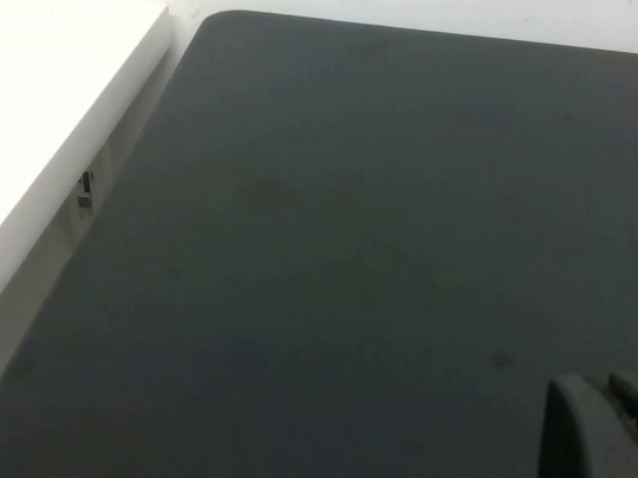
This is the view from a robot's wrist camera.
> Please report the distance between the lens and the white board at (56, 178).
About 421 mm.
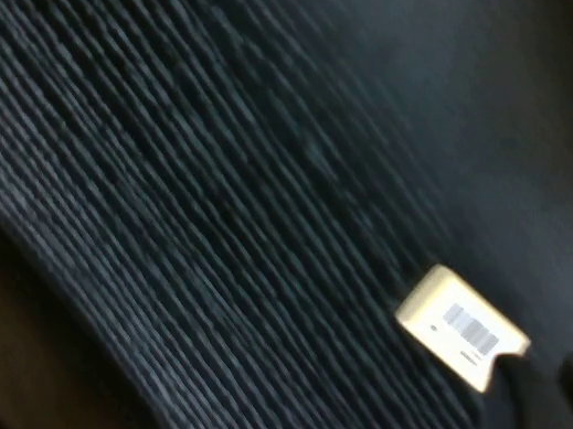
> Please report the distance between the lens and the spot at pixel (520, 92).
About 219 mm.
